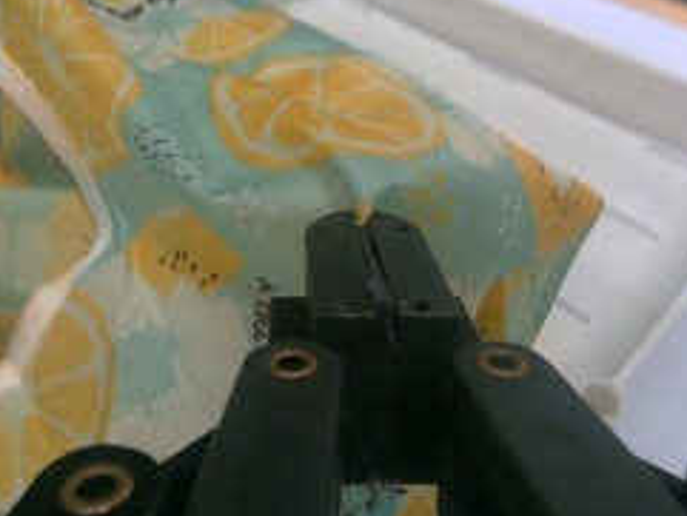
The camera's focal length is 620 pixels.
nearest pick (the spot at [143, 263], the spot at [511, 41]) = spot at [143, 263]
depth order the spot at [135, 124] vs the spot at [577, 275] - farther = spot at [577, 275]
closest between the spot at [657, 49] and the spot at [329, 272] = spot at [329, 272]
measured depth of the spot at [466, 346] (centimetres) = 7.7
